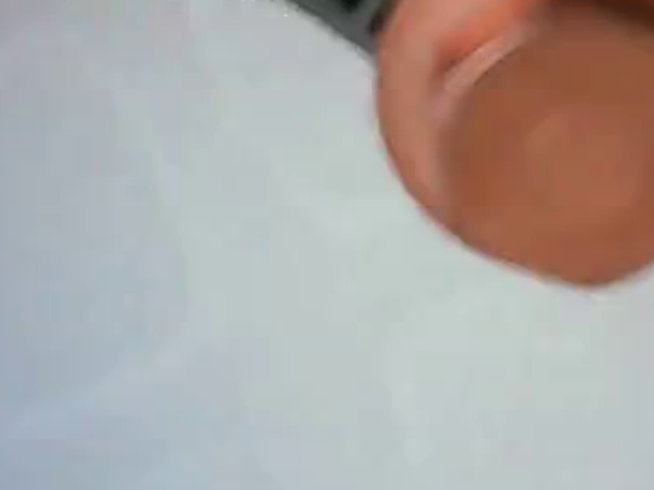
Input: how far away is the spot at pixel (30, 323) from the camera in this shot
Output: The spot at pixel (30, 323) sits about 23.0 cm away.
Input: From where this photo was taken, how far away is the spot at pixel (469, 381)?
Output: Looks like 24.3 cm.
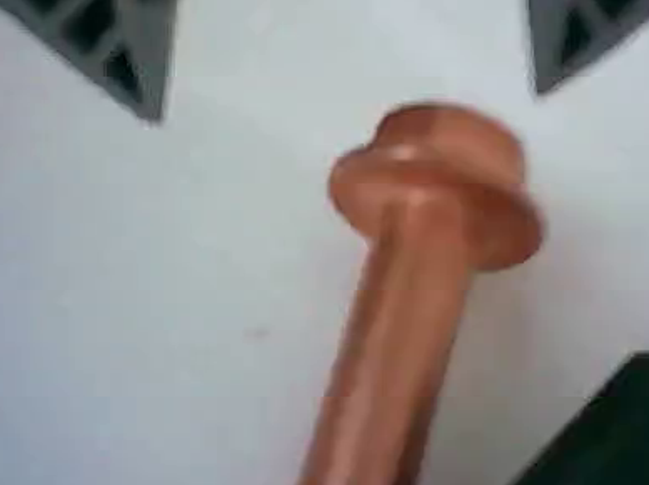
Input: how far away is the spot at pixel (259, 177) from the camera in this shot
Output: The spot at pixel (259, 177) sits about 17.8 cm away.
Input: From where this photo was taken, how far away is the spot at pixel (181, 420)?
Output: Looks like 21.2 cm.
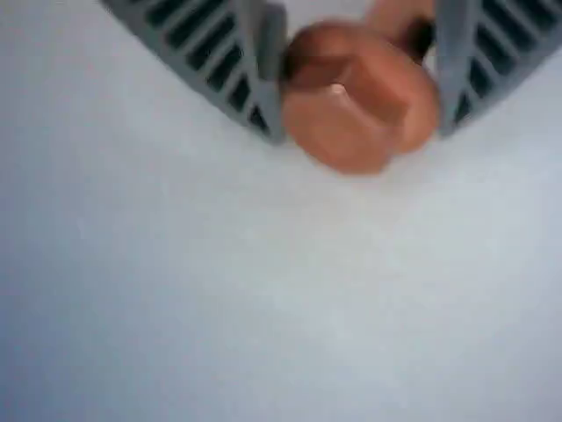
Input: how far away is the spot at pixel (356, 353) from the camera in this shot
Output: The spot at pixel (356, 353) sits about 15.7 cm away.
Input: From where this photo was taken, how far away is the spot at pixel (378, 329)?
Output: Looks like 15.4 cm.
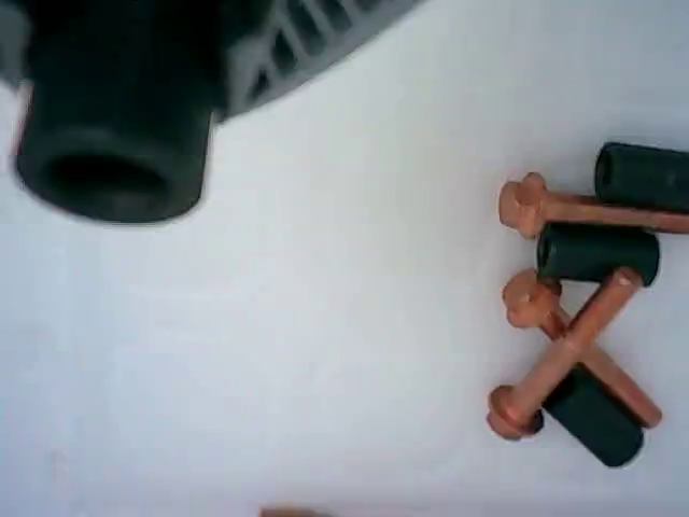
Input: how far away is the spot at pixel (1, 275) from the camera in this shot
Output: The spot at pixel (1, 275) sits about 27.6 cm away.
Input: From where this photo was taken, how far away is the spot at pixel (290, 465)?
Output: Looks like 27.6 cm.
